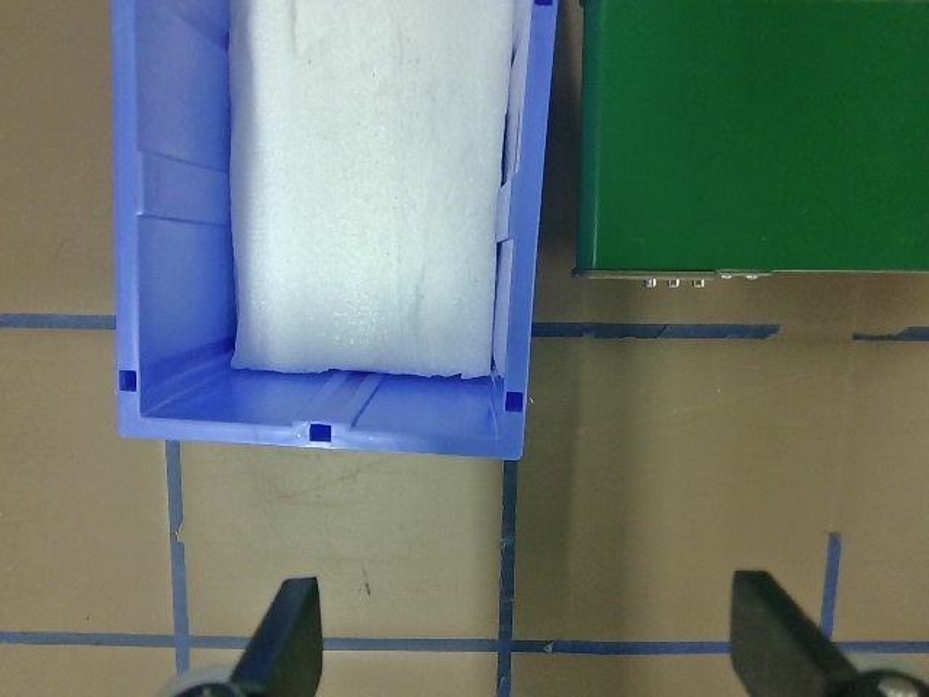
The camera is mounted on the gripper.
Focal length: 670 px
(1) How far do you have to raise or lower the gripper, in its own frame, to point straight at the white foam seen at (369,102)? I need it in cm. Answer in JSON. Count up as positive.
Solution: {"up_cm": 18.0}
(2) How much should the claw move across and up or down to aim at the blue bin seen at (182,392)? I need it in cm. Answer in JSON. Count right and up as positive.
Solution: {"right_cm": -17.2, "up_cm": 1.0}
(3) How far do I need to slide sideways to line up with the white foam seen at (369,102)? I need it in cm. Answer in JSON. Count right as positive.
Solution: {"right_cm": -7.5}
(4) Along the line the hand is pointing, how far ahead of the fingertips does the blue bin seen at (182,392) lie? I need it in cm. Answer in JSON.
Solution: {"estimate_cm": 21.3}
